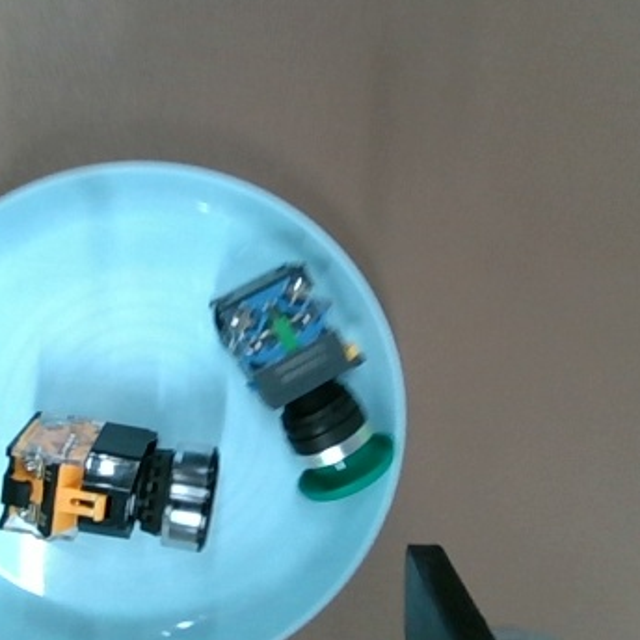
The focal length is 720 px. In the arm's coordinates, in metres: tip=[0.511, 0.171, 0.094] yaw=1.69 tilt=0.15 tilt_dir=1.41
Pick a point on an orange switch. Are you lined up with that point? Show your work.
Orange switch: pixel (106, 480)
Spot straight below the gripper: (178, 458)
Gap right in the picture ≈ -0.024 m
Gap up in the picture ≈ -0.004 m
Picture right, in the arm's axes = (cos(yaw), sin(yaw)) = (cos(1.69), sin(1.69)) = (-0.119, 0.993)
Picture up, in the arm's axes = (-sin(yaw), cos(yaw)) = (-0.993, -0.119)
Move = gap right * picture right + gap up * picture up = -0.024 * (-0.119, 0.993) + (-0.004) * (-0.993, -0.119) = (0.007, -0.023) m
New position = tip + move = (0.511, 0.171) + (0.007, -0.023) = (0.518, 0.148) m
Length of the move = sqrt(0.007^2 + (-0.023)^2) = 0.024 m
Lined up (within 0.02 m)? 0.024 >= 0.02, so no
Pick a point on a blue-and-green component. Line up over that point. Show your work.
Blue-and-green component: pixel (293, 360)
Spot straight below the gripper: (178, 458)
Gap right in the picture ≈ 0.039 m
Gap up in the picture ≈ 0.030 m
Picture right, in the arm's axes = (cos(yaw), sin(yaw)) = (cos(1.69), sin(1.69)) = (-0.119, 0.993)
Picture up, in the arm's axes = (-sin(yaw), cos(yaw)) = (-0.993, -0.119)
Move = gap right * picture right + gap up * picture up = 0.039 * (-0.119, 0.993) + 0.030 * (-0.993, -0.119) = (-0.034, 0.035) m
New position = tip + move = (0.511, 0.171) + (-0.034, 0.035) = (0.477, 0.206) m
Length of the move = sqrt((-0.034)^2 + 0.035^2) = 0.049 m
Lined up to begin with (within 0.02 m)? 0.049 >= 0.02, so no
